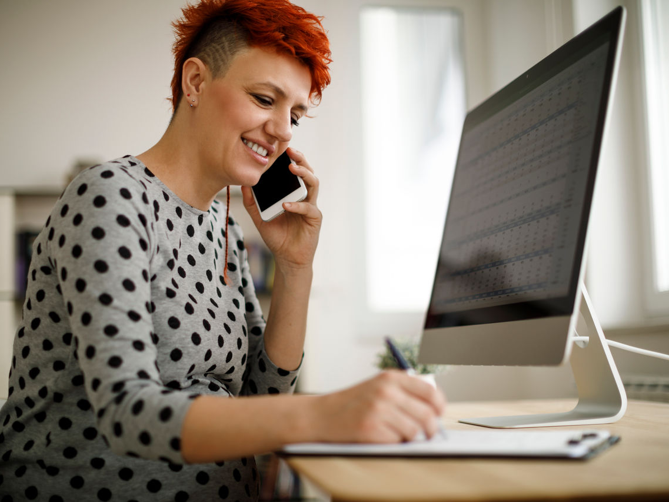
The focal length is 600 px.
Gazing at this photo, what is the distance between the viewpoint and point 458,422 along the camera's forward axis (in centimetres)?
96

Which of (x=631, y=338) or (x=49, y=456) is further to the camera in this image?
(x=631, y=338)

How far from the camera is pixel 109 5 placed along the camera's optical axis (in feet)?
10.5

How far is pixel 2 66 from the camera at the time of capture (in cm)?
309

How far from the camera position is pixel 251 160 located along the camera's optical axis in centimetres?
113

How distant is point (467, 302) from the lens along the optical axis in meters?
0.98

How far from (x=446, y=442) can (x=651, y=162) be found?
6.16 feet

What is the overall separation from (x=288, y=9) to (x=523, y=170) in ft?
1.76

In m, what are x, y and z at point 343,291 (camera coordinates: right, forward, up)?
(0.05, 3.12, -0.21)

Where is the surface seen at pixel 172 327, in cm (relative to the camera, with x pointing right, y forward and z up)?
(-25, 91, -12)

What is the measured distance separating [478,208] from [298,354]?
1.47ft

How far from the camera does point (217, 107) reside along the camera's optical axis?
108cm

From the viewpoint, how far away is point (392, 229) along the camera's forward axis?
3.26m

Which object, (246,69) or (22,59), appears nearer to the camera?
(246,69)

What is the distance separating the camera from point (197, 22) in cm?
117

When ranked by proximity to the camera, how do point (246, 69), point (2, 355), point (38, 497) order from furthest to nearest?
1. point (2, 355)
2. point (246, 69)
3. point (38, 497)

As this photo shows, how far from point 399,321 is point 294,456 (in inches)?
104

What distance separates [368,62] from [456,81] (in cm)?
52

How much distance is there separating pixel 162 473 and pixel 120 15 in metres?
2.95

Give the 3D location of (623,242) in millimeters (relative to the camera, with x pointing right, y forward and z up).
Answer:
(1062, 2228, 32)

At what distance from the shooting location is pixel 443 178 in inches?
131

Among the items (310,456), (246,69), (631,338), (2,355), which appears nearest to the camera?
(310,456)

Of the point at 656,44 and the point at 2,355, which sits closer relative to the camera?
the point at 656,44
